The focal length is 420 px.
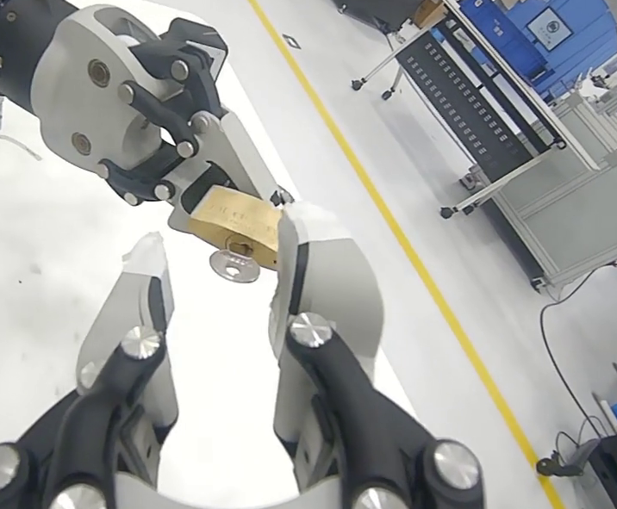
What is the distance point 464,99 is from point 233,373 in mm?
2825

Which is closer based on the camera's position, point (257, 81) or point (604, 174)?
point (257, 81)

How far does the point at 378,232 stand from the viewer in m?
2.239

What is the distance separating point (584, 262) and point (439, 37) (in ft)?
5.662

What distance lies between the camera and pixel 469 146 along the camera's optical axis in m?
2.775

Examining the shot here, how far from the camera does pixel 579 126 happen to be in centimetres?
296.3

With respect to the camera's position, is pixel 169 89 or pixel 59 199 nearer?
pixel 169 89

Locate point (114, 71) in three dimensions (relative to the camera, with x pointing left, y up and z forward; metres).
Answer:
(0.085, 0.082, 0.168)

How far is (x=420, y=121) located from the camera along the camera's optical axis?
12.020ft

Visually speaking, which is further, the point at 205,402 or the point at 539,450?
the point at 539,450

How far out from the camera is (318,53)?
10.221 feet

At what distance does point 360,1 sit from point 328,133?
2559mm

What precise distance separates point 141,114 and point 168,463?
247 mm

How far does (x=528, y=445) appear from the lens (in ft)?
6.791

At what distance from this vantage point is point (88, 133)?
0.185 metres

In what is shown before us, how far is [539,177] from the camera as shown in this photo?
3126mm

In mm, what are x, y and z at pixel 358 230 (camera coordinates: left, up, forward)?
(-240, 118, 2132)

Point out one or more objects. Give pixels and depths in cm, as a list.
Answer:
- brass lock (238, 219): 18.4 cm
